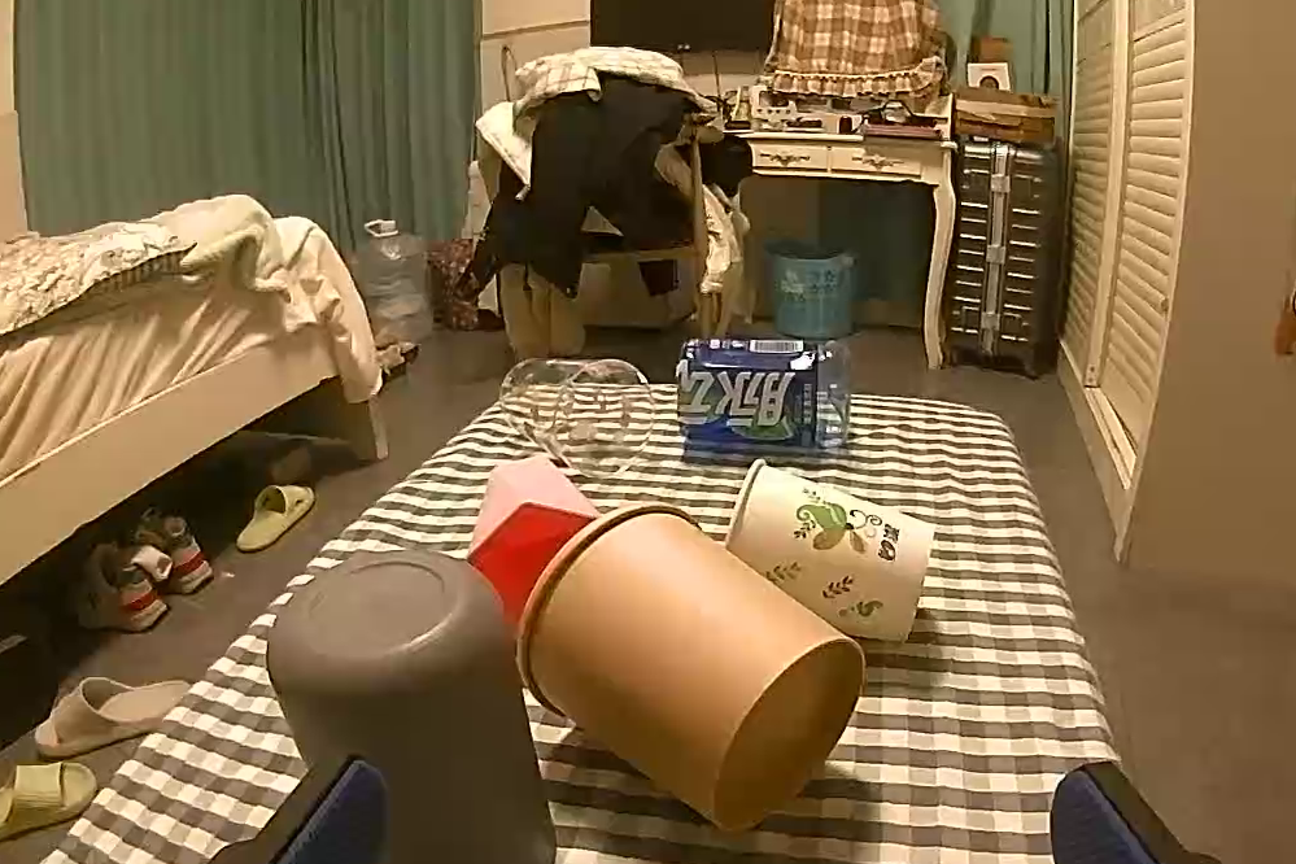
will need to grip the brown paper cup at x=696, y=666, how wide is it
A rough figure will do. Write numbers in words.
seventy-four millimetres
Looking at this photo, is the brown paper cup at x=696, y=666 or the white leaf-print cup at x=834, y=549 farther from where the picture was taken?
the white leaf-print cup
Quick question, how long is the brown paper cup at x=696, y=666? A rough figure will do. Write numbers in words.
one hundred fourteen millimetres
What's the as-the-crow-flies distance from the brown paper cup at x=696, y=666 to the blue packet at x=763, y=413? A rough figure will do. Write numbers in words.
two hundred ninety-two millimetres
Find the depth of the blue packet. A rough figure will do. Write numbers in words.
four hundred ninety-five millimetres
